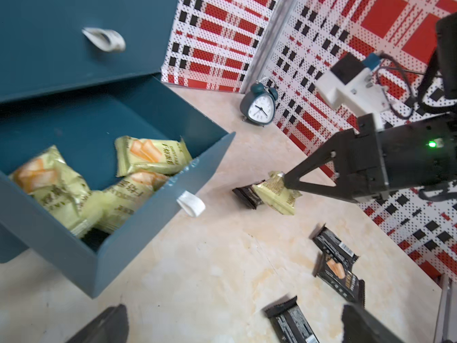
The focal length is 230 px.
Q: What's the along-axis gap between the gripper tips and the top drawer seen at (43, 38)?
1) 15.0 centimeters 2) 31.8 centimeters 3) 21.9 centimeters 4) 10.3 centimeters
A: 4
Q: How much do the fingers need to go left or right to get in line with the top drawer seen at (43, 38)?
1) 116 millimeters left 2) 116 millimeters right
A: 1
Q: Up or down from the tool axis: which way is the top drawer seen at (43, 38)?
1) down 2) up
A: 2
